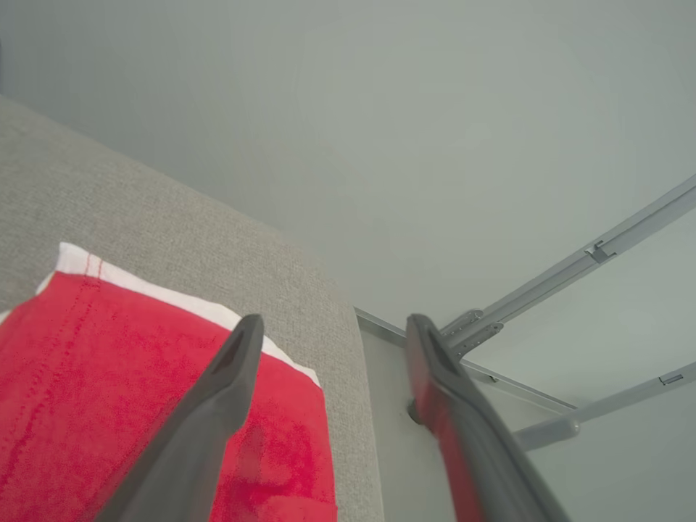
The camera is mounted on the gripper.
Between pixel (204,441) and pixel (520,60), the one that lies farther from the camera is pixel (520,60).
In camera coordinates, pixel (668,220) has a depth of 0.619 meters.
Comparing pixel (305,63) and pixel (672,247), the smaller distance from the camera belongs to pixel (305,63).
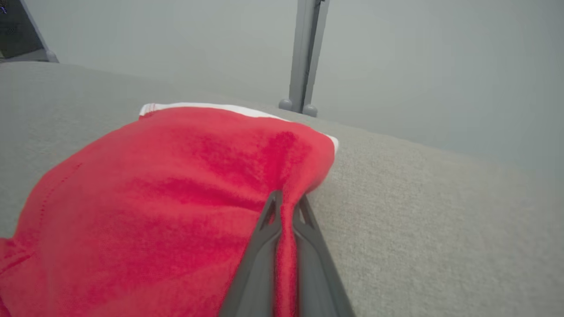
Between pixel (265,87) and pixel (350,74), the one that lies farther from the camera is pixel (265,87).
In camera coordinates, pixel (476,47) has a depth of 0.398 meters.
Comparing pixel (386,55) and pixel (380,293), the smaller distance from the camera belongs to pixel (380,293).
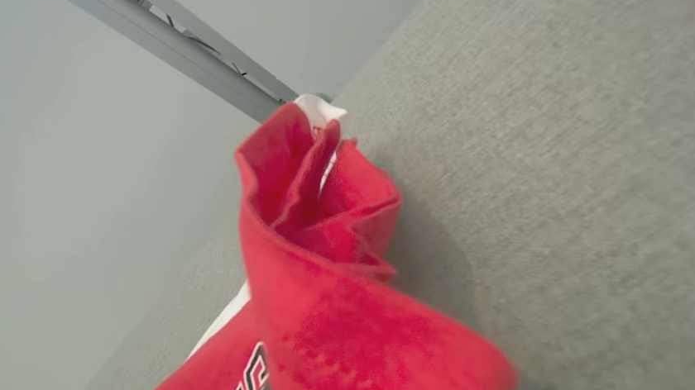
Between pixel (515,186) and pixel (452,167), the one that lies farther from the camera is pixel (452,167).
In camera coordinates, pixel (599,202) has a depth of 0.097 meters.
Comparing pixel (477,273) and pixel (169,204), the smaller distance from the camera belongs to pixel (477,273).
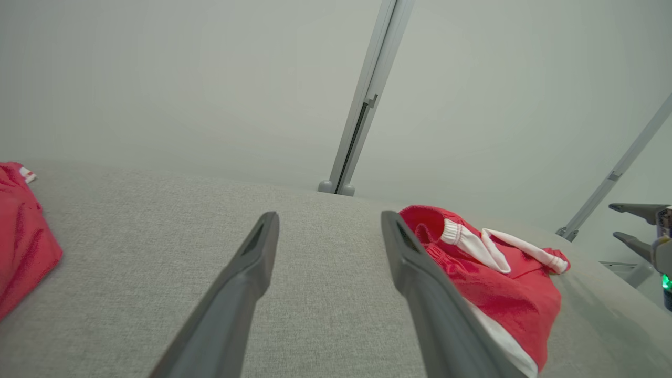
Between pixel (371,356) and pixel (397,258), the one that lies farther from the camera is pixel (371,356).
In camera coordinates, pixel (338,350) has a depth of 0.190 meters.
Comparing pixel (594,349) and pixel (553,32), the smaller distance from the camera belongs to pixel (594,349).
